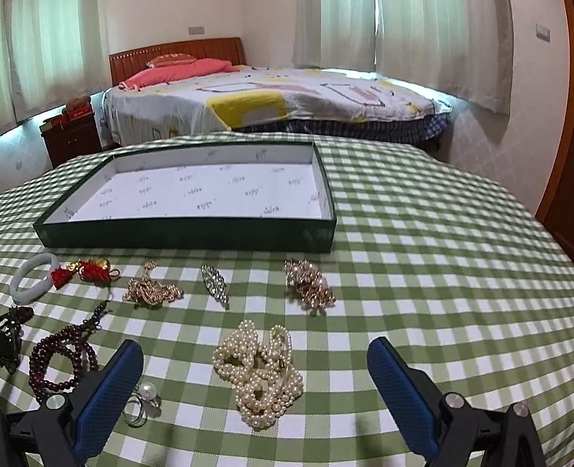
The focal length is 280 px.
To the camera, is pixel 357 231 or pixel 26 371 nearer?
pixel 26 371

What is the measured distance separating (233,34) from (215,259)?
3.070 metres

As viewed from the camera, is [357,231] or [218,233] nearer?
[218,233]

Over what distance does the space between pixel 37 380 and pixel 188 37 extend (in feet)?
9.744

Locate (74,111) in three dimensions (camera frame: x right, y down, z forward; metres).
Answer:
(-1.578, -1.023, 1.534)

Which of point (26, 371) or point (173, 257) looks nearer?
point (26, 371)

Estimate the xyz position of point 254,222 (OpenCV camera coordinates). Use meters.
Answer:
(-0.026, -0.009, 0.226)

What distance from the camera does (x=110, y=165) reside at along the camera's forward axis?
1.244ft

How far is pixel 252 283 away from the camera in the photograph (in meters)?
0.209

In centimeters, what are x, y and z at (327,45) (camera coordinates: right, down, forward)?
(33.4, -136.2, 165.5)

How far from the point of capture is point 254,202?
1.008ft

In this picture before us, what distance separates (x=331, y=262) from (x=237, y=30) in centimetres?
312.3

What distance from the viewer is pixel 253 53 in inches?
95.43

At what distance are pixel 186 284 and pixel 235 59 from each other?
3001 millimetres

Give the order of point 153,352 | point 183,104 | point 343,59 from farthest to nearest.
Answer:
1. point 343,59
2. point 183,104
3. point 153,352

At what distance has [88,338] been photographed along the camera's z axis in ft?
0.506

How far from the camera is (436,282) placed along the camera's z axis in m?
0.216

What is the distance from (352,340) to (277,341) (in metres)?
0.050

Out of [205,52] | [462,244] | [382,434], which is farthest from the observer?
[205,52]

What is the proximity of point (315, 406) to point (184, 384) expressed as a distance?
0.078 m

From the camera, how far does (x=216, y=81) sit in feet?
3.549

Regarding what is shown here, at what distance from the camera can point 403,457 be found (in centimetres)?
10.4

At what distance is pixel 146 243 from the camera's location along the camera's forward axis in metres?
0.236
